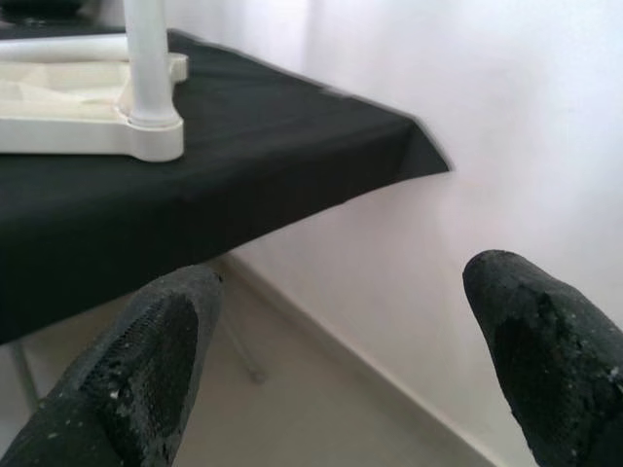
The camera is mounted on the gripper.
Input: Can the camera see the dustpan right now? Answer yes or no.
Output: No.
